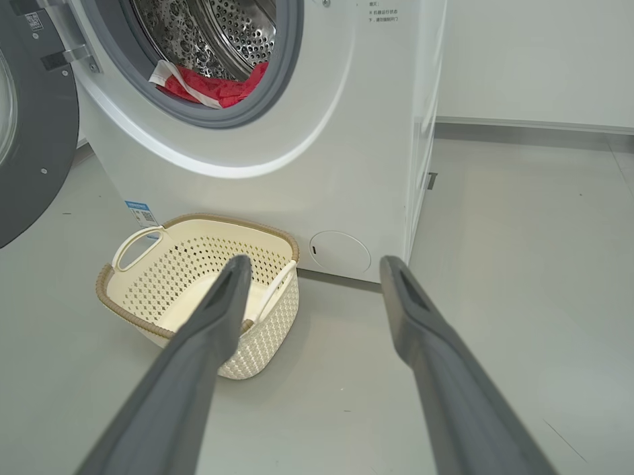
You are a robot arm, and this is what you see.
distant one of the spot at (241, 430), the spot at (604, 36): the spot at (604, 36)
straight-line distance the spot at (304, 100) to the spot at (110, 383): 523 mm
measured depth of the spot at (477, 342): 496 mm
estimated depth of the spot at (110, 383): 499 mm
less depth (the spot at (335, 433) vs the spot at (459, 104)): the spot at (335, 433)
